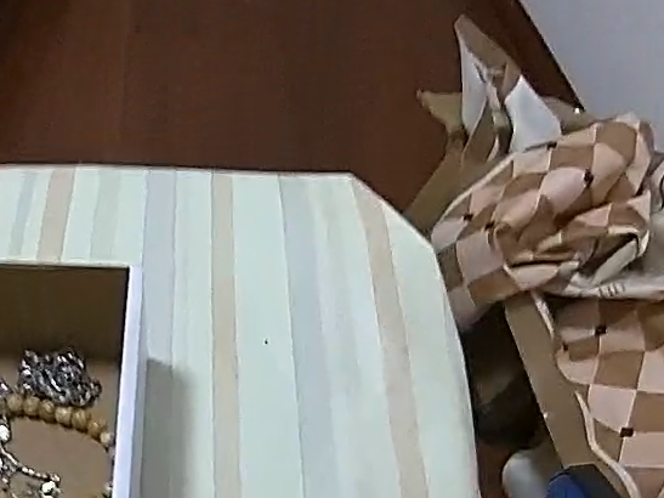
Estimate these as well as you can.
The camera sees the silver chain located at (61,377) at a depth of 34.5 centimeters.
